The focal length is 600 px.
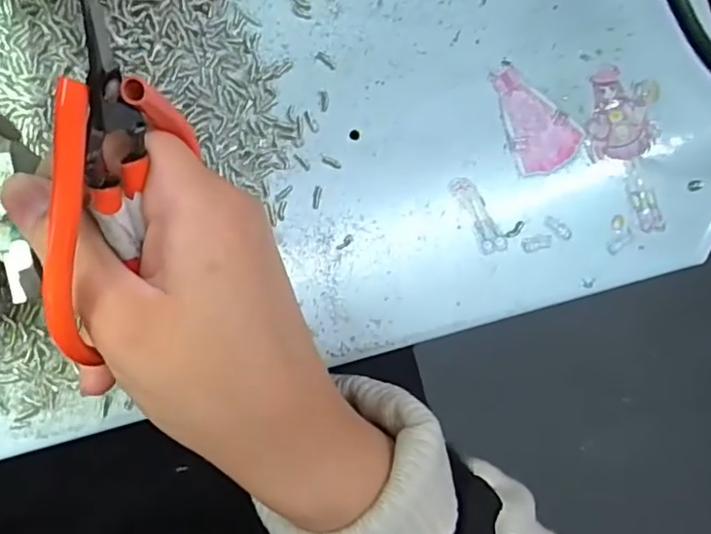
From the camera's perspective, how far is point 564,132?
24.7cm

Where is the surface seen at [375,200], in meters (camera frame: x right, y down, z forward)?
(0.007, -0.025, 0.230)

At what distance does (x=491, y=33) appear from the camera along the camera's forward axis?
0.245 meters

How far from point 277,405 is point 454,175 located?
122mm

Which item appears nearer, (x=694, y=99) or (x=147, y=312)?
(x=147, y=312)

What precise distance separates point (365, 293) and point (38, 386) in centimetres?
12.1

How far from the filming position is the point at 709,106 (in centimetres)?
25.8

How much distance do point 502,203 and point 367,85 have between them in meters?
0.069

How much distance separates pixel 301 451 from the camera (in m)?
0.164

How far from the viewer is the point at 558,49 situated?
25.0 centimetres

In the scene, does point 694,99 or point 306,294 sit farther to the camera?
point 694,99

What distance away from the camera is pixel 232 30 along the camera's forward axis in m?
0.225

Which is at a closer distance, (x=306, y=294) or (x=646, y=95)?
(x=306, y=294)

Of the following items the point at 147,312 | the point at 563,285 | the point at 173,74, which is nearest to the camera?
the point at 147,312

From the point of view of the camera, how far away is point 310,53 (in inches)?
9.09

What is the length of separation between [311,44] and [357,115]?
3.2 centimetres

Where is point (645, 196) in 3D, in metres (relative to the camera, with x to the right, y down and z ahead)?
(0.112, -0.027, 0.249)

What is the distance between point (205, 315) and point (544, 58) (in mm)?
176

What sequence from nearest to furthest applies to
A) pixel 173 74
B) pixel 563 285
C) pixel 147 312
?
pixel 147 312 → pixel 173 74 → pixel 563 285

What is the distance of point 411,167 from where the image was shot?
0.764ft

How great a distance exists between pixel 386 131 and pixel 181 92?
78 millimetres

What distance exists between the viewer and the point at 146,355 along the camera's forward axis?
14.8cm

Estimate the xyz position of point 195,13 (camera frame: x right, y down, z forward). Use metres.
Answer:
(-0.061, -0.095, 0.222)
